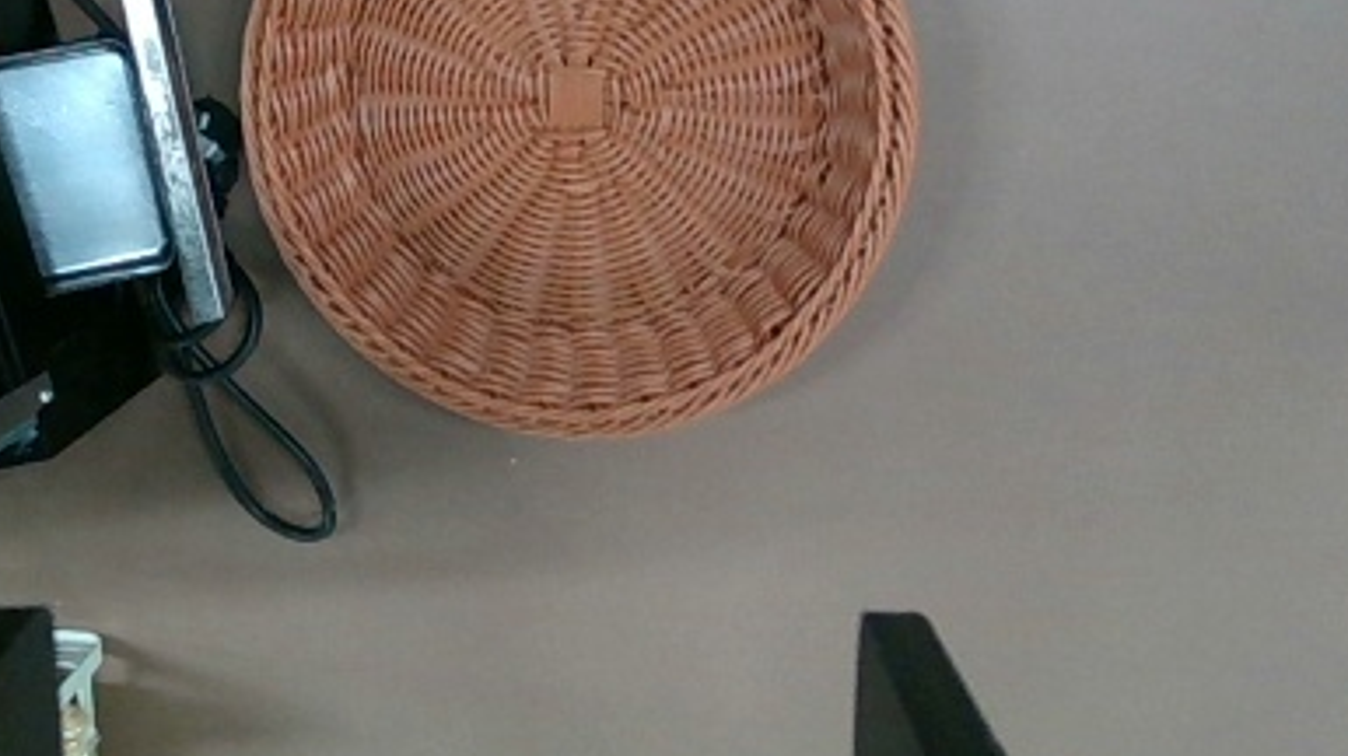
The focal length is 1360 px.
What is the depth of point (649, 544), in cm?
67.5
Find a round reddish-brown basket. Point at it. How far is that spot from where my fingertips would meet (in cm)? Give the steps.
Where the fingertips would meet: pixel (468, 632), depth ~ 16.3 cm
Round reddish-brown basket: pixel (579, 89), depth ~ 61.4 cm
Ahead = object depth - fingertip depth = 61.4 - 16.3 = 45.1 cm
Right of the fingertips ~ 1.7 cm
Down from the fingertips ~ -10.1 cm
Total distance = sqrt(ahead**2 + right**2 + down**2) = sqrt(45.1**2 + 1.7**2 + (-10.1)**2) = 46.2 cm
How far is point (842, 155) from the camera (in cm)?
59.0
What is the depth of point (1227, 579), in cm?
63.7
